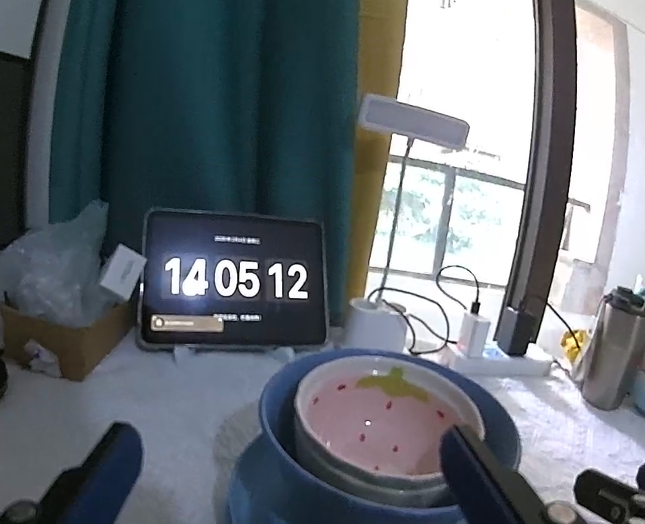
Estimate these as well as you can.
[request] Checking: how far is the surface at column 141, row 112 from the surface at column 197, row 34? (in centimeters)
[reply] 13.6
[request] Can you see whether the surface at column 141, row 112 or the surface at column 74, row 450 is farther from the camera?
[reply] surface at column 141, row 112
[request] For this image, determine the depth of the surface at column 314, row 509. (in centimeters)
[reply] 18.5
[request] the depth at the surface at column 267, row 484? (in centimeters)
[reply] 23.8
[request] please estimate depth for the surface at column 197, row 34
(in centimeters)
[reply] 48.0
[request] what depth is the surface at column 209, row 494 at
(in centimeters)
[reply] 25.6
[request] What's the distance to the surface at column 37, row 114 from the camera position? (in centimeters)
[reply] 41.3
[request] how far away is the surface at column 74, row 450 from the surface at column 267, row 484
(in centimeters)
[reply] 17.1
